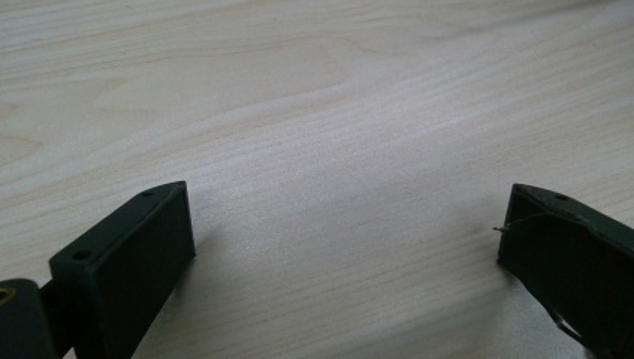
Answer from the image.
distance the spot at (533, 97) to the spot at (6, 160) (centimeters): 19.8
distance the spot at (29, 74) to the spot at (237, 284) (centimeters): 12.7
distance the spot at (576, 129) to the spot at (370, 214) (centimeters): 8.6
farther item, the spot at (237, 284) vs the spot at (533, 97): spot at (533, 97)
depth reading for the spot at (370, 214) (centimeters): 10.6
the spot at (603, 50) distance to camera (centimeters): 13.8
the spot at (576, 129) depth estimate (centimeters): 12.0
